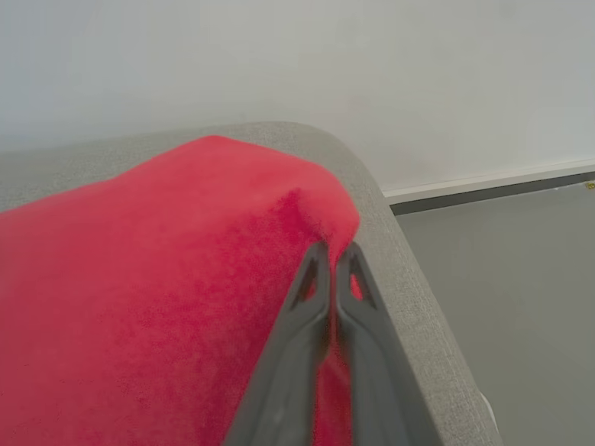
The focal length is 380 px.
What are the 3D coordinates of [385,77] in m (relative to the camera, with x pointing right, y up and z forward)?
(0.106, 0.176, 0.454)

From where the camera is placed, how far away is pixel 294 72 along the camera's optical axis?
0.44 m

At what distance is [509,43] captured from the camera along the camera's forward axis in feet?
1.48

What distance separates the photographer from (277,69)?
0.44 metres

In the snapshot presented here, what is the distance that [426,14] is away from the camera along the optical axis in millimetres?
410

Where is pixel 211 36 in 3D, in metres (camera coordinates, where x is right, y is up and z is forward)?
(-0.086, 0.189, 0.404)

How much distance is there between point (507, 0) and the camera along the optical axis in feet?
1.35

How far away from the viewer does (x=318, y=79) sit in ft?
1.47

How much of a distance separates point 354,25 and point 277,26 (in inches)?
3.22

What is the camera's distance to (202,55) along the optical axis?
41.7cm

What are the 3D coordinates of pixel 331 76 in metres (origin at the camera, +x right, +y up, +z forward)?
(0.040, 0.171, 0.448)

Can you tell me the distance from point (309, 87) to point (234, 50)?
91 millimetres

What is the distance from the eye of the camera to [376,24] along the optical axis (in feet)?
1.35

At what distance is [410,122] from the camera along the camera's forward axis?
512 millimetres
